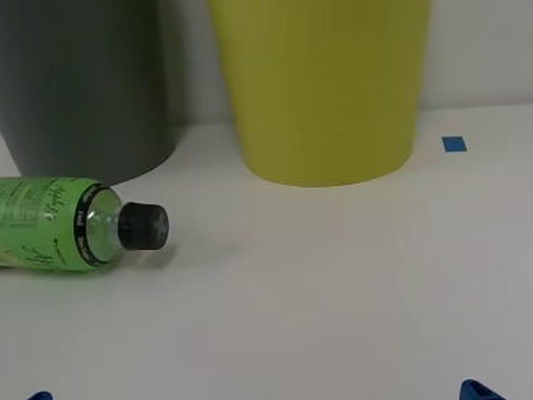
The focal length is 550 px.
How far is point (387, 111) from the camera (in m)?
0.428
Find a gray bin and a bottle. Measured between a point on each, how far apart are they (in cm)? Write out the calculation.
Gray bin: pixel (61, 28), depth ≈ 42.3 cm
Bottle: pixel (6, 222), depth ≈ 35.3 cm
Gap in the image plane ≈ 15.5 cm
Depth gap = 42.3 - 35.3 = 7.0 cm
Straight-line distance = sqrt(gap in the image plane^2 + depth gap^2) = sqrt(15.5^2 + 7.0^2) = 17.0 cm
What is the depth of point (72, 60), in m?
0.439
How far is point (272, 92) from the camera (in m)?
0.419
